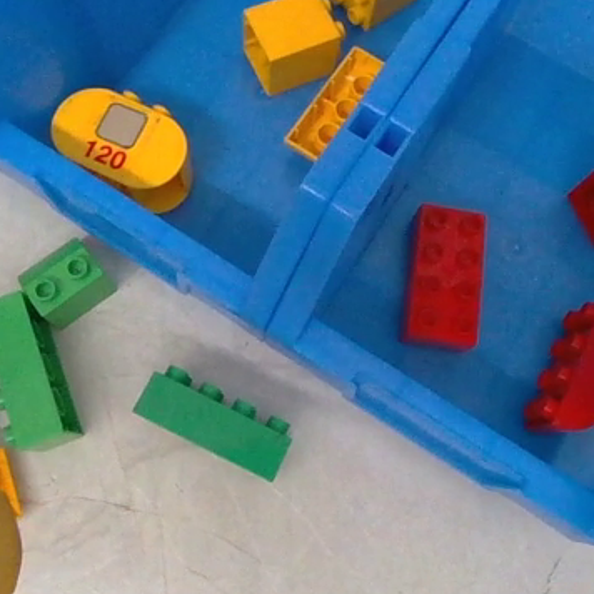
The camera sees the green bar at (212,422) at a depth of 26.6 centimetres.
The real-world length of the green bar at (212,422) comes to approximately 6.3 centimetres.
The breadth of the green bar at (212,422) is about 2.1 centimetres.
Between the table at (411,578) and the blue tray at (352,182), the nearer to the camera turns out to be the blue tray.
